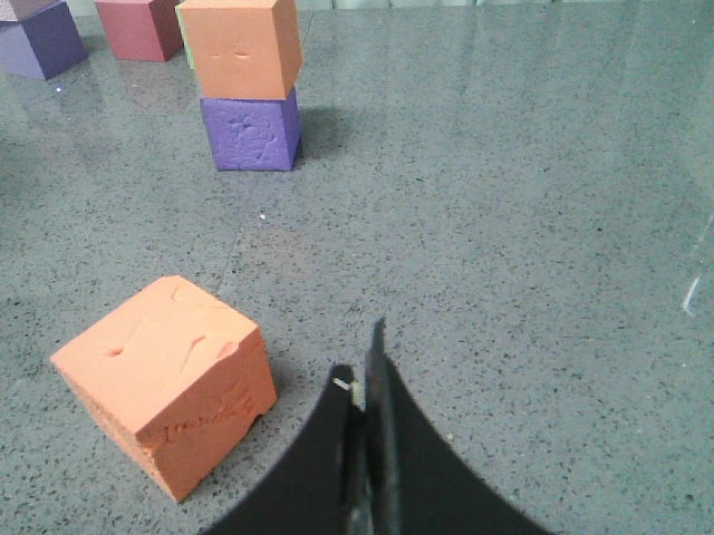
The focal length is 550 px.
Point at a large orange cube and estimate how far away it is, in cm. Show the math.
Position in the image: (243, 41)
Edge pixels: (191, 49), (300, 49)
Size in the image = 300 − 191 = 109 px
Physical size ≈ 7.7 cm
Depth = focal length × physical size ÷ size in the image = 550 × 7.7 ÷ 109 = 38.9 cm
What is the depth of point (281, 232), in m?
0.372
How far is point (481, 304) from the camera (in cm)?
31.6
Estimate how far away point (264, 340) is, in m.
0.304
